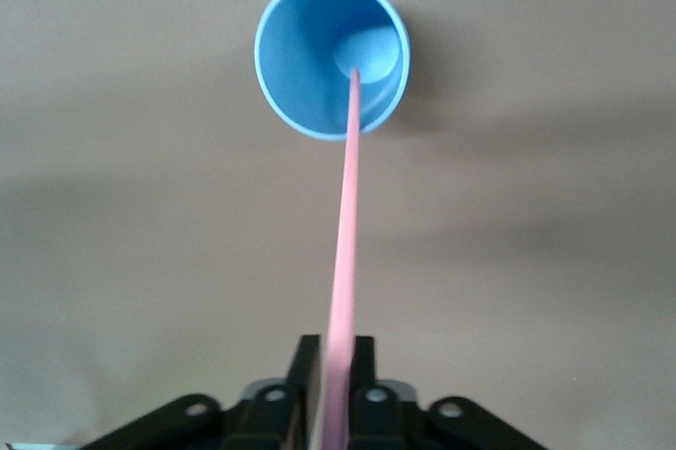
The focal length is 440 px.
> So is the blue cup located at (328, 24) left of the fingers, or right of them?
Left.
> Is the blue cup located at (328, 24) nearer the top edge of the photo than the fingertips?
Yes.
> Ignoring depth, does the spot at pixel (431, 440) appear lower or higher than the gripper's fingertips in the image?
Lower.
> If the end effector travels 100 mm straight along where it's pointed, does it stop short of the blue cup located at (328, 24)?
Yes.
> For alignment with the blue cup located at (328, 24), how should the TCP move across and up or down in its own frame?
Left by 14 mm and up by 161 mm.
